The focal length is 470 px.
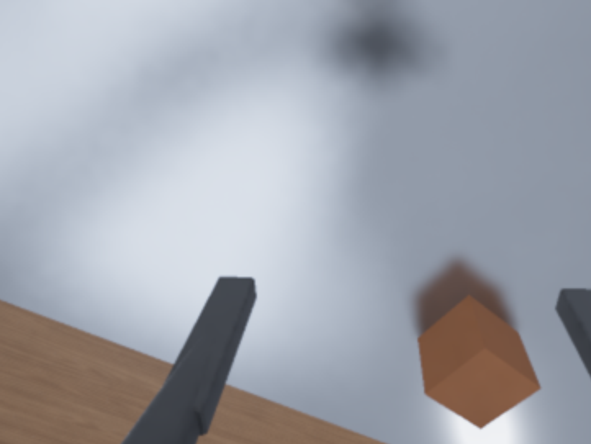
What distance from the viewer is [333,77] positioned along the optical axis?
0.825 feet

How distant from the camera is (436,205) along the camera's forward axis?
27.7 cm

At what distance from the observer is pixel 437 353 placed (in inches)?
11.66

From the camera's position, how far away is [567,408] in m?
0.34

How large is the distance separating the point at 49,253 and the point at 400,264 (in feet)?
0.74

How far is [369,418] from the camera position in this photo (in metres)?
0.37

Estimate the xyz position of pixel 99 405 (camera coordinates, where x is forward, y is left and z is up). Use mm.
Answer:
(1382, 523, -502)

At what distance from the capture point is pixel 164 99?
0.27 metres

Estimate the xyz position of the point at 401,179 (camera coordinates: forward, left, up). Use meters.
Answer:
(0.272, -0.064, 0.025)

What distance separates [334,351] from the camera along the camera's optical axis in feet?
1.12

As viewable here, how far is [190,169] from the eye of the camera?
0.29m
